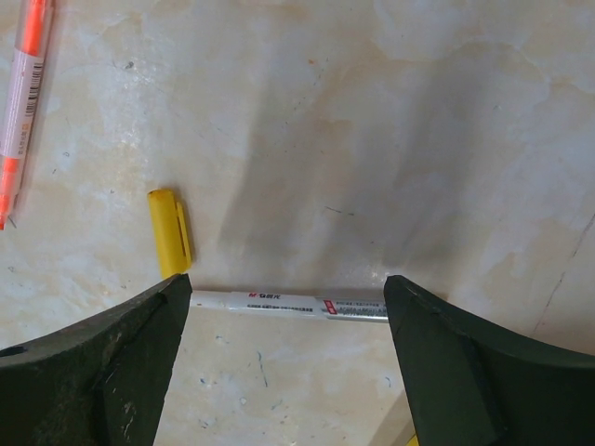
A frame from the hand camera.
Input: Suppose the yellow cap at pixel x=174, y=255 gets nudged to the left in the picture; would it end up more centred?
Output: no
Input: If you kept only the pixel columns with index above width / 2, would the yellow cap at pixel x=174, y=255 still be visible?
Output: no
